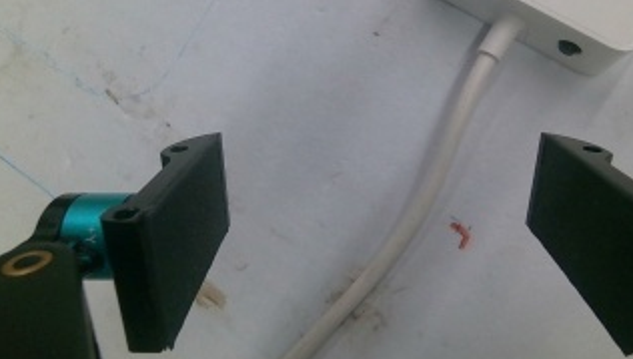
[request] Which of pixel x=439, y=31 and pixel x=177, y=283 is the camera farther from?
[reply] Pixel x=439, y=31.
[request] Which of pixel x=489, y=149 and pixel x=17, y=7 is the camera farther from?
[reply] Pixel x=17, y=7.
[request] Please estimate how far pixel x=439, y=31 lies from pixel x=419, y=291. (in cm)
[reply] 11.2 centimeters.
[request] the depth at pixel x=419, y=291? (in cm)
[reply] 18.1 centimeters.
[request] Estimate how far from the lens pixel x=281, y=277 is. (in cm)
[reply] 19.4 centimeters.
